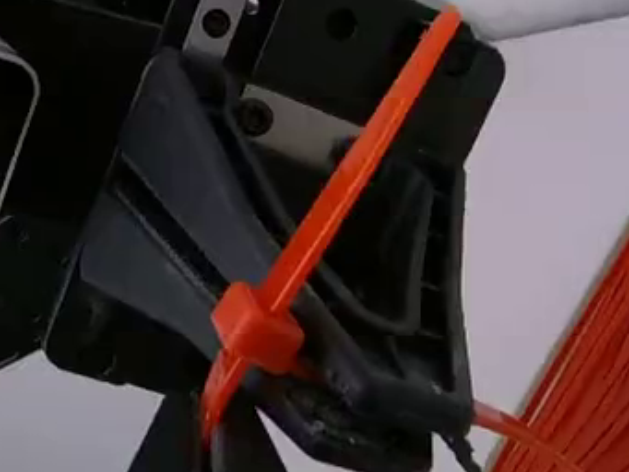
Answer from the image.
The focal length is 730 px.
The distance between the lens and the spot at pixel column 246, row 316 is 3.2 in.
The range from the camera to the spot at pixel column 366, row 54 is 5.8 in.
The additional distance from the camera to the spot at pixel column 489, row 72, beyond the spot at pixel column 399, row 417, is 2.7 in.
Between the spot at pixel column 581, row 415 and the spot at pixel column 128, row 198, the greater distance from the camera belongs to the spot at pixel column 581, row 415.
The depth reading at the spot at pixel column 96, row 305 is 5.8 in.
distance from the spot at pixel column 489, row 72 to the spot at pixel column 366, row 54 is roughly 1.0 in
